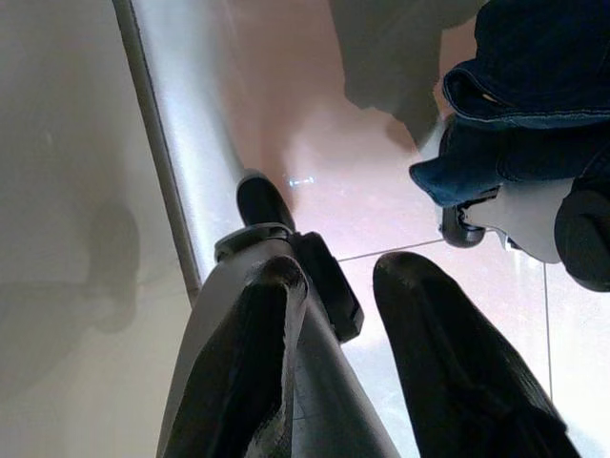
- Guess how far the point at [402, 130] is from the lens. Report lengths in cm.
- 57.7 cm
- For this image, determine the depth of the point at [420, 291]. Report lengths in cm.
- 7.7 cm
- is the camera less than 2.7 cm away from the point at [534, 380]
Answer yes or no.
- No
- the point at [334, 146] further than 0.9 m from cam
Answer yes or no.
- No
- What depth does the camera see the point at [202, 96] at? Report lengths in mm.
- 555 mm
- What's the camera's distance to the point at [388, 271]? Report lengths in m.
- 0.095 m
